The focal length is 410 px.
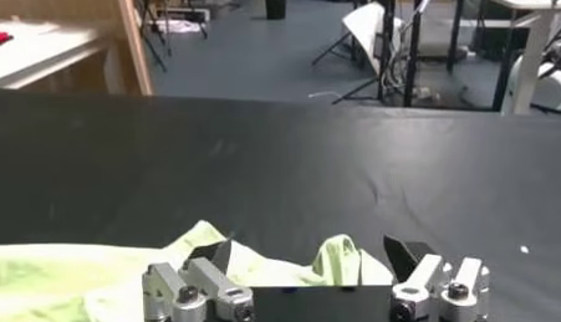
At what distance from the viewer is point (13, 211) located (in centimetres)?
39.6

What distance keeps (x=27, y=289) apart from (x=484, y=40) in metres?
3.911

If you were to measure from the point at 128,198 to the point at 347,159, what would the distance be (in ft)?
0.764

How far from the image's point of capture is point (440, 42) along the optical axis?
3.499m

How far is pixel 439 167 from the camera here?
433 mm

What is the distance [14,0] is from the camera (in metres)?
1.407

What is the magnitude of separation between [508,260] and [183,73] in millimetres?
3198

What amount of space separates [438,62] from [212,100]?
3116 millimetres

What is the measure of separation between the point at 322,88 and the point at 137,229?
8.556 feet

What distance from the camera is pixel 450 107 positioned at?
2.476 metres

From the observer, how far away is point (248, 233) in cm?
35.7

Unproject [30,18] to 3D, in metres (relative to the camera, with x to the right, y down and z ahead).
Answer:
(-0.877, -0.503, 1.434)

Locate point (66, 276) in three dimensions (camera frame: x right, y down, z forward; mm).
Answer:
(-152, 82, 295)

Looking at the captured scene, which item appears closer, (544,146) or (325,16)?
(544,146)

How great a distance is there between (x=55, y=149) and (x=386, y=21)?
1967 millimetres

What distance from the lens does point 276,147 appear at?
0.485 metres

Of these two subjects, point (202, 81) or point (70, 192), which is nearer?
point (70, 192)

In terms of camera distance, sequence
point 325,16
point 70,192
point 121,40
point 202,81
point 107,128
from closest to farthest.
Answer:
point 70,192 < point 107,128 < point 121,40 < point 202,81 < point 325,16

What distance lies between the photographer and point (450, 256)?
32.1cm

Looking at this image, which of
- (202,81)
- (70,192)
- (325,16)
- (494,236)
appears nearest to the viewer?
(494,236)

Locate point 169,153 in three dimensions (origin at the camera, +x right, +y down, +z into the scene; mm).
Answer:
(-129, -9, 483)

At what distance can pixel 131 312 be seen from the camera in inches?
10.27

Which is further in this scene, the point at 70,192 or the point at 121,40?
the point at 121,40
